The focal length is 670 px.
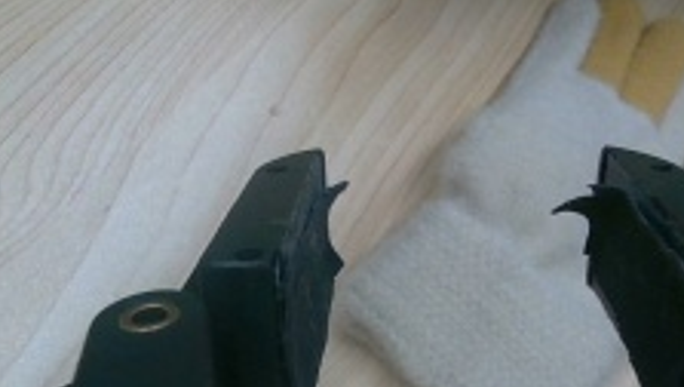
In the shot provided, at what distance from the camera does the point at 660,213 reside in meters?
0.085

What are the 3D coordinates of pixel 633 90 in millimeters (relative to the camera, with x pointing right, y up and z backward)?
(110, 39, -243)

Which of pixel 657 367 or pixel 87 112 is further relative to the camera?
pixel 87 112

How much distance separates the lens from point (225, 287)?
8.0cm

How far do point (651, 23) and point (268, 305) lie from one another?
0.259 m

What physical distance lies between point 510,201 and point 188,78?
116 mm

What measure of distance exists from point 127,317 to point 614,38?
23.4cm

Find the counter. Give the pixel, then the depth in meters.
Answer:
[44,44], 0.232 meters

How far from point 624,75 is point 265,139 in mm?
138

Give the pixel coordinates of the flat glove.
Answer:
(535,262)

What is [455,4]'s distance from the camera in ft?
0.886

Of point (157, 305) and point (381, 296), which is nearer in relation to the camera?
point (157, 305)

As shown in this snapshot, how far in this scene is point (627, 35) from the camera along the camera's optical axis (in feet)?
0.845

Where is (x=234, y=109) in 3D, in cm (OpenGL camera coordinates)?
(-3.5, 2.8, -23.0)

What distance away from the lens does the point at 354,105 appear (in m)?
0.238

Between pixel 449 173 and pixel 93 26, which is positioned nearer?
pixel 449 173

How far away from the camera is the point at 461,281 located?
19.1 centimetres

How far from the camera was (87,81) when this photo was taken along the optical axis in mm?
227

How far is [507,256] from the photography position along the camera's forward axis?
0.194 m
